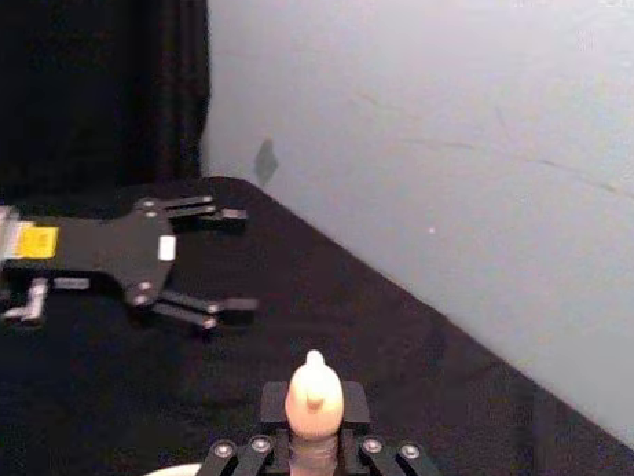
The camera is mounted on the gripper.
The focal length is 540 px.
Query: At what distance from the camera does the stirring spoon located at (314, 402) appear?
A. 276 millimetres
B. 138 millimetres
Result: B
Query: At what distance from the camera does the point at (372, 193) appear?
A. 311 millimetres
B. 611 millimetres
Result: B
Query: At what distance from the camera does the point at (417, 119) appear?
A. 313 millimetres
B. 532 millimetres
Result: B
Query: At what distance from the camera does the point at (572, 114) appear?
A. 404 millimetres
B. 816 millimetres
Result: A
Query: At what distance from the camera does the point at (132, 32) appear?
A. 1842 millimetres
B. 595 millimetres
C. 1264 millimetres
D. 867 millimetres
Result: D
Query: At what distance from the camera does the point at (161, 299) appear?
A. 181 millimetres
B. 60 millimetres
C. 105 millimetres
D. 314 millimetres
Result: D
